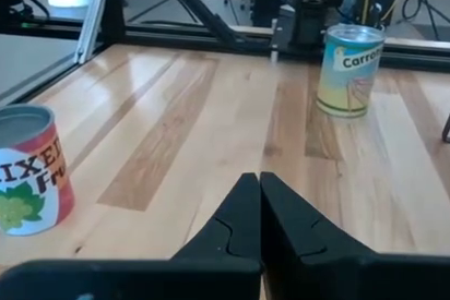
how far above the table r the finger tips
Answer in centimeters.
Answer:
The drop is 14.8 cm.
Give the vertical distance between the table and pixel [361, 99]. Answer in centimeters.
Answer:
Its height is 2.6 cm.
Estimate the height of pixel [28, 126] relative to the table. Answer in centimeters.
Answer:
It's 7.9 cm up.
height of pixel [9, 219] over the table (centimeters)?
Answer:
It's 2.0 cm up.
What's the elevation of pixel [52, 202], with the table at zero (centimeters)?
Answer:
It's 2.5 cm up.
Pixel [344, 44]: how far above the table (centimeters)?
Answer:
It's 9.3 cm up.
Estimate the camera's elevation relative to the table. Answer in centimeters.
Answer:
The camera is at 22.2 cm.
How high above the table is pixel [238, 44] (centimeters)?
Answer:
Its height is 1.6 cm.
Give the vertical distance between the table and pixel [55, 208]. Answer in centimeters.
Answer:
Its height is 1.8 cm.
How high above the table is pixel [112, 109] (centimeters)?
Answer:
It's 0.0 cm up.
